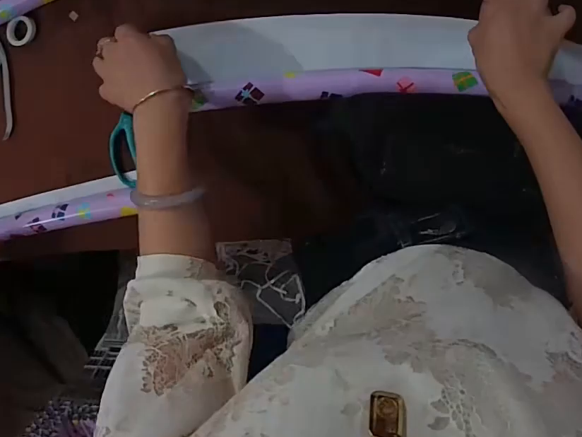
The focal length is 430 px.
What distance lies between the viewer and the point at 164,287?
326 millimetres

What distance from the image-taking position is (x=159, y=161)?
0.341 meters

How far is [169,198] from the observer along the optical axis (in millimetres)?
345

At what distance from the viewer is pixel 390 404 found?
0.634 feet

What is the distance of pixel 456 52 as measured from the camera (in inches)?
14.95

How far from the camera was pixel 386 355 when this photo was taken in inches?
8.51

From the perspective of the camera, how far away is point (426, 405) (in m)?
0.193

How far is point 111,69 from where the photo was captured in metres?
0.363
